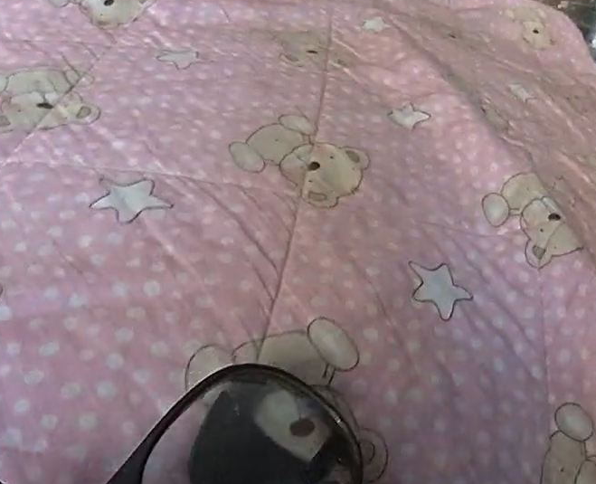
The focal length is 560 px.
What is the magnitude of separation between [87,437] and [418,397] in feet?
0.349

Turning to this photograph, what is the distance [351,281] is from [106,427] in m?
0.104

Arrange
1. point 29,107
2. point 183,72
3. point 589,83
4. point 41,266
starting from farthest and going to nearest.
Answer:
point 589,83 → point 183,72 → point 29,107 → point 41,266

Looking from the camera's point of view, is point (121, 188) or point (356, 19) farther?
point (356, 19)

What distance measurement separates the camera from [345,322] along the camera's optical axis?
19.1 cm

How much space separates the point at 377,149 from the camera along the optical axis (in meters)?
0.281

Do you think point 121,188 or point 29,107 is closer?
point 121,188

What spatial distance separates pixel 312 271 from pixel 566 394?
11.5 centimetres

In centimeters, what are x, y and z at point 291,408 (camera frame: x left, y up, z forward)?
(0.1, -4.7, 15.6)

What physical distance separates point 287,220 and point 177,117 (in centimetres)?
7.7

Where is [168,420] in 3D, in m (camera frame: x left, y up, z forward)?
(0.034, -0.048, 0.142)

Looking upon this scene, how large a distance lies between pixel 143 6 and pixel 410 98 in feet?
0.572

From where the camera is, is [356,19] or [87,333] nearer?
[87,333]

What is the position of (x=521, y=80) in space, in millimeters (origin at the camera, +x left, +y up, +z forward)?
(-199, 143, 447)

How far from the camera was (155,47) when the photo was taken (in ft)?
0.982

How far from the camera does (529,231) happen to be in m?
0.257

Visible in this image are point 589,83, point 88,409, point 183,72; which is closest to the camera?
point 88,409

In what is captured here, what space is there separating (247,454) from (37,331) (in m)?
0.072

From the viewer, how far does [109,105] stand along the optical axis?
0.806ft

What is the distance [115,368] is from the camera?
0.151 meters

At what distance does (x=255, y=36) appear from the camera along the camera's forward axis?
1.118ft

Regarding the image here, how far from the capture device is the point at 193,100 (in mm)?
266

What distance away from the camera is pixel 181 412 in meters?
0.143
